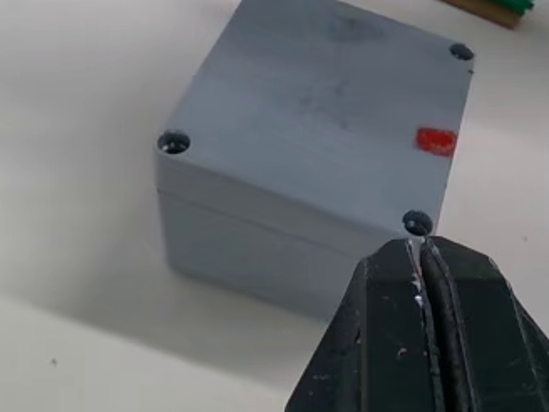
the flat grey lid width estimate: 6.6 centimeters.
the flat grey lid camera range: 17.2 centimeters.
